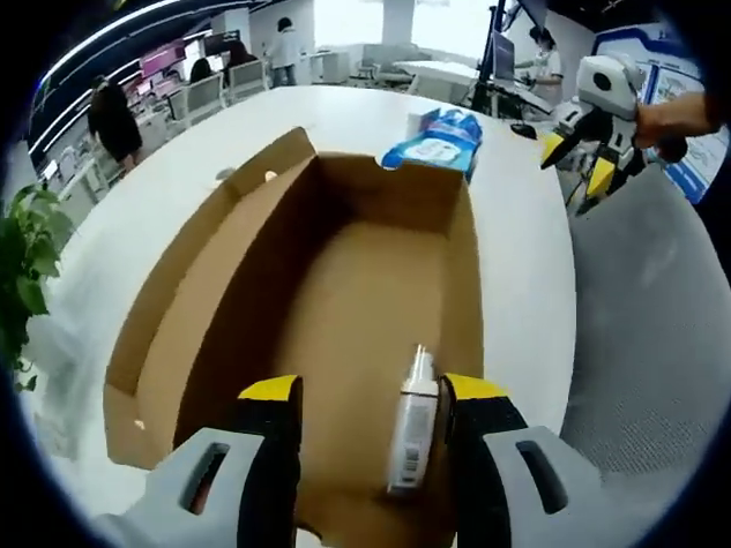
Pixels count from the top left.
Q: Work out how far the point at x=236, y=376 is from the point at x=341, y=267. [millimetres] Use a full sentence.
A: The estimated distance from the point at x=341, y=267 to the point at x=236, y=376 is 149 mm.
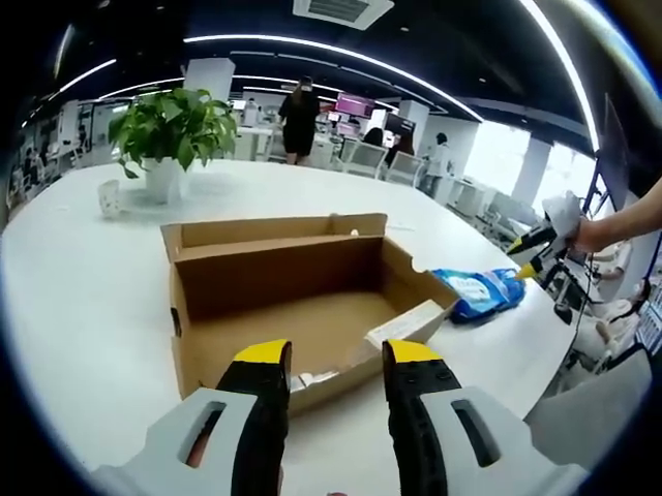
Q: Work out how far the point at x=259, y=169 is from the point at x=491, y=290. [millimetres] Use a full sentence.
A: The estimated distance from the point at x=491, y=290 to the point at x=259, y=169 is 920 mm.
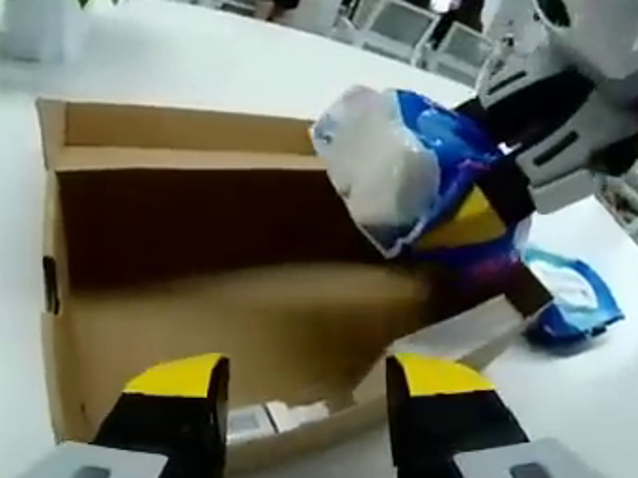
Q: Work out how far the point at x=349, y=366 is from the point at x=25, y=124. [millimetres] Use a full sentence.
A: The estimated distance from the point at x=25, y=124 to the point at x=349, y=366 is 390 mm.
